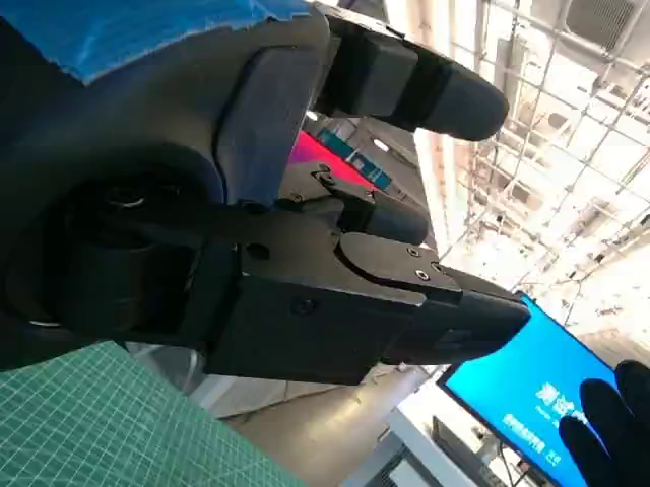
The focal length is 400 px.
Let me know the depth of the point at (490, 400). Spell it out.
One hundred two centimetres
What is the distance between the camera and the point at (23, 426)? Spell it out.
Twenty-seven centimetres
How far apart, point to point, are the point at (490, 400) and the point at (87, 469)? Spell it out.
Ninety-seven centimetres
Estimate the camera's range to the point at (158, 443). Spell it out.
Thirty-six centimetres
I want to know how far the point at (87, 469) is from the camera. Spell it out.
Twenty-eight centimetres
